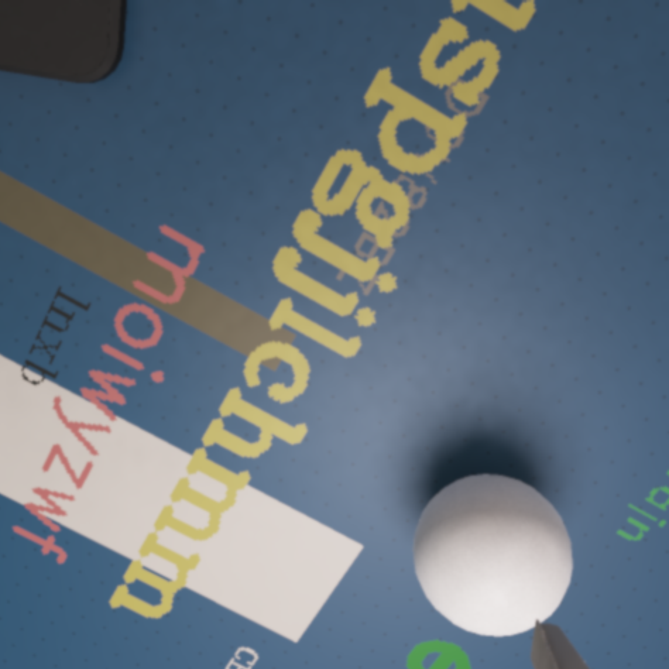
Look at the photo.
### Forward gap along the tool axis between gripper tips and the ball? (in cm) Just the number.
4.2

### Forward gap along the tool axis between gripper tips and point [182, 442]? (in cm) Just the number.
8.6

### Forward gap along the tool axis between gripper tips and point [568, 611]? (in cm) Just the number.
7.9

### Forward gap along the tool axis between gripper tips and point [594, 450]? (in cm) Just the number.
7.9

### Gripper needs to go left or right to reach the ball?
right

